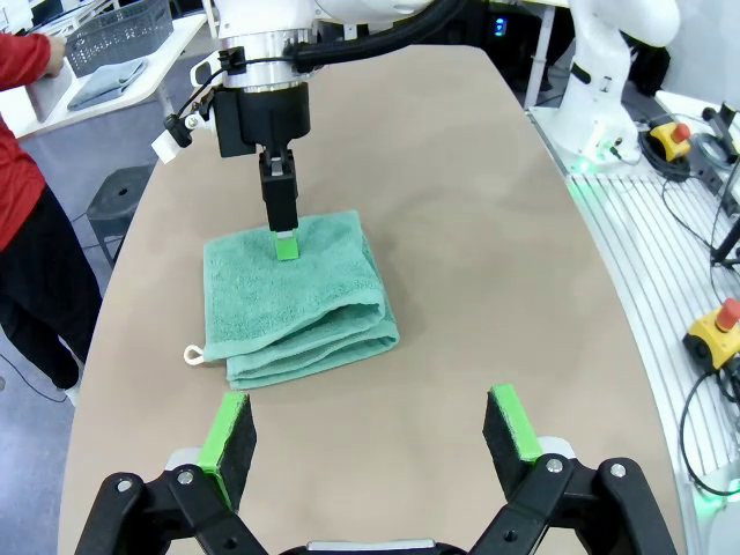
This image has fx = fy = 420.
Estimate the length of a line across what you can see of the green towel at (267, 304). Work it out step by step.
Real size ≈ 17.7 cm
Edge pixels: (205, 320), (379, 277)
Size in pixels = √((379 - 205)² + (320 - 277)²) = 179 px
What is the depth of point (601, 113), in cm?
68.1
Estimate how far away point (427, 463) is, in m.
0.329
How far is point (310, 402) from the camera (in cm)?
36.4
